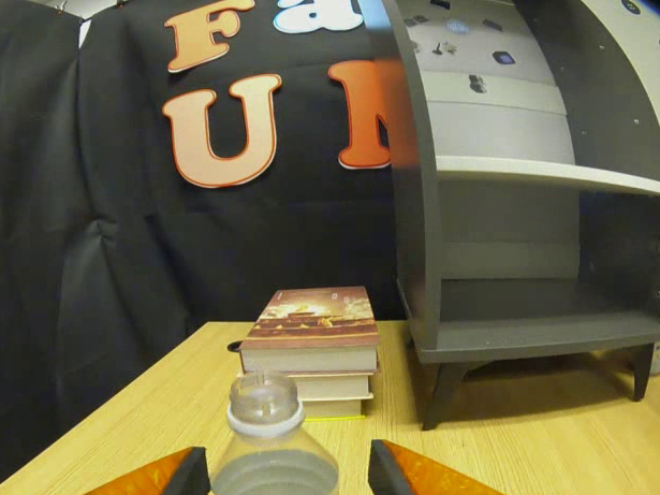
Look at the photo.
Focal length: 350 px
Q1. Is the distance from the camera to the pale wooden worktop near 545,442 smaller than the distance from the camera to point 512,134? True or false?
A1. True.

